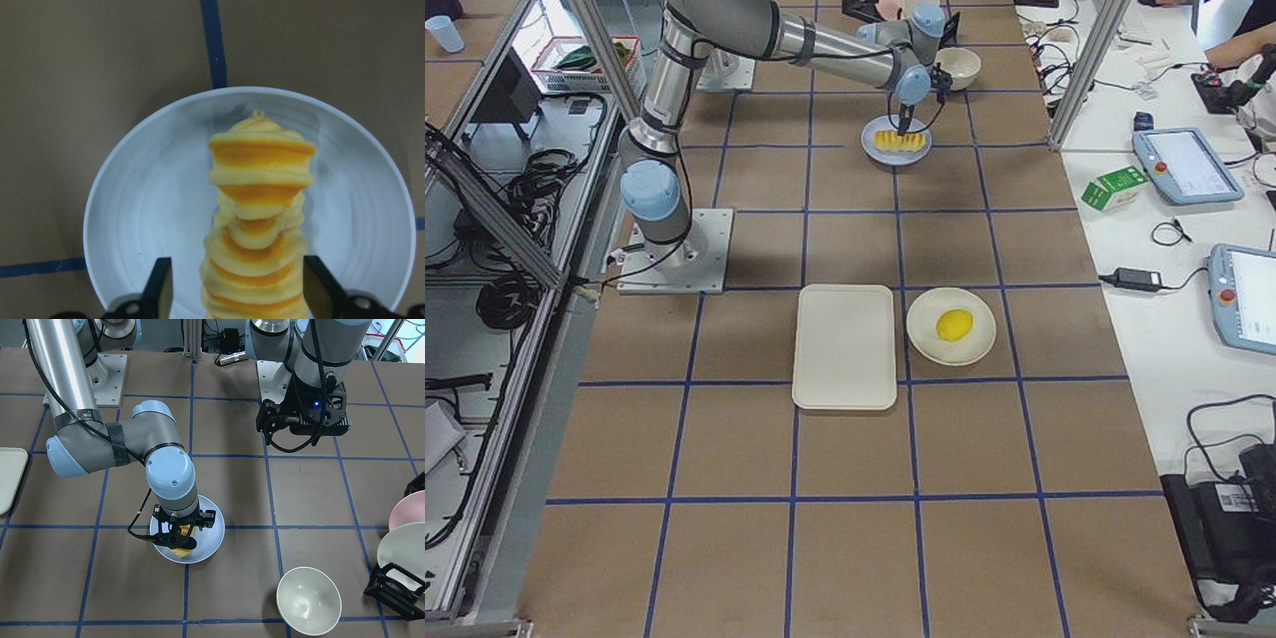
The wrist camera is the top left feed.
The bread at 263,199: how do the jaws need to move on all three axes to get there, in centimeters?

right: 1.3 cm; up: 3.8 cm; back: 0.0 cm

